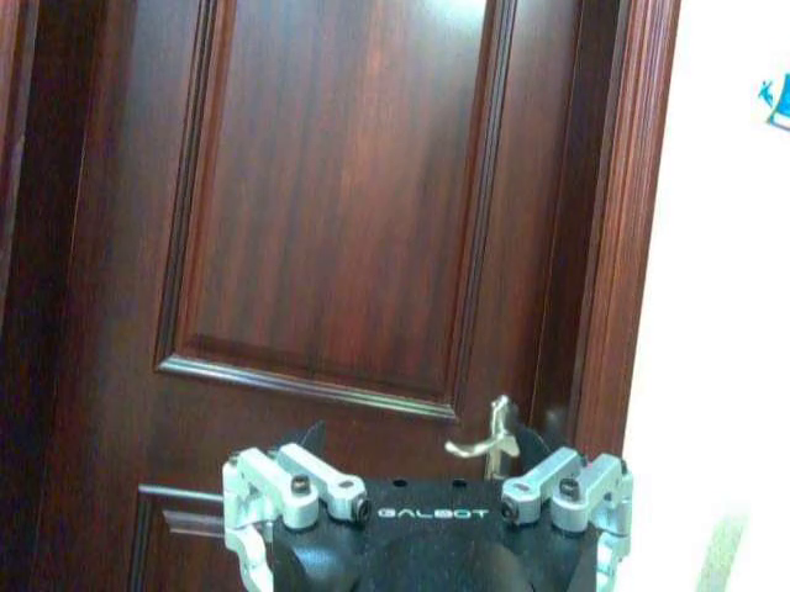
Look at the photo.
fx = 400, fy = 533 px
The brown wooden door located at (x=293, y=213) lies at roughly 57.1 centimeters from the camera.
